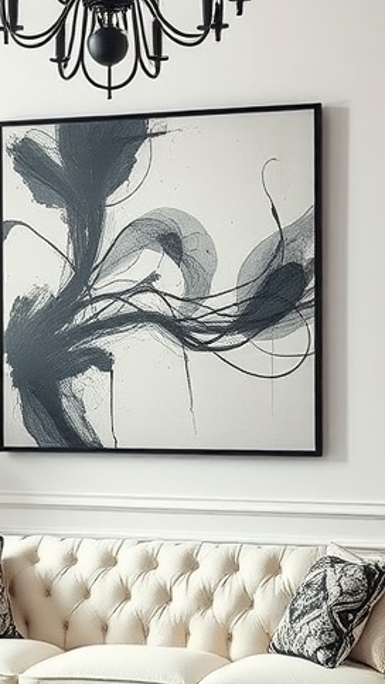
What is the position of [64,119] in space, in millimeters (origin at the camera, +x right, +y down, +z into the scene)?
(-501, -866, 5903)

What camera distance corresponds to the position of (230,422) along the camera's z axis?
18.5 ft

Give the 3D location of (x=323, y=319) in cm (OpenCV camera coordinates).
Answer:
(48, -8, 558)

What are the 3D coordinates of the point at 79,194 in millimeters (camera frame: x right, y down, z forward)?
(-439, -573, 5878)

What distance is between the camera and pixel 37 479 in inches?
233

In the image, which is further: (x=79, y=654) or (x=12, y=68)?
(x=12, y=68)

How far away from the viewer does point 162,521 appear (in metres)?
5.73

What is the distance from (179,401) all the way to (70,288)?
2.07ft

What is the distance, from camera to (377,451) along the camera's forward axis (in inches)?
217

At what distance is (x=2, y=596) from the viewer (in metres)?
5.32

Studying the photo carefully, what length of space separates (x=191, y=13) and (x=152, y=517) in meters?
1.93

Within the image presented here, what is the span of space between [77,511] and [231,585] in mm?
867

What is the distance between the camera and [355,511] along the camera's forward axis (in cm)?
550

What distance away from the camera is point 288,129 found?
5.63 meters

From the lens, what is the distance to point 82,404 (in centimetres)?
583

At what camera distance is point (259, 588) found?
5.20 m

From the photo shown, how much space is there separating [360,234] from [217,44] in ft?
3.03

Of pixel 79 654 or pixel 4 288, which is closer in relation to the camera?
pixel 79 654

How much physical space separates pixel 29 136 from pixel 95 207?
0.40m

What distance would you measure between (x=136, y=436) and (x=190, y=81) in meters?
1.37
